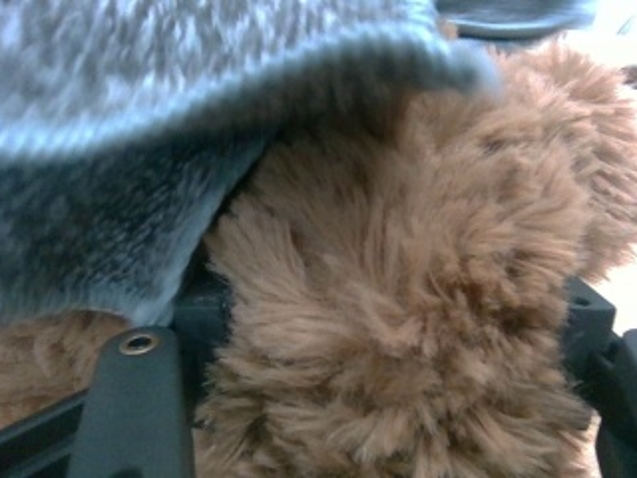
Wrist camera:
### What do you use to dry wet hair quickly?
A hair dryer

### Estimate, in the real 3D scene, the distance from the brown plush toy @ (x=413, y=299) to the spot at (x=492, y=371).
The distance is about 1.9 centimeters.

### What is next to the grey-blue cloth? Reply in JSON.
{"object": "brown fluffy item", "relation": "next to", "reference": "grey-blue cloth"}

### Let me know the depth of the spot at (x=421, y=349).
Depth: 7.4 centimeters.

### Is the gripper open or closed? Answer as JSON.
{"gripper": "open"}

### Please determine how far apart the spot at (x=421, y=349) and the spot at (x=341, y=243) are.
Looks like 2.3 centimeters.

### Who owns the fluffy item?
The photo can't show who owns it.

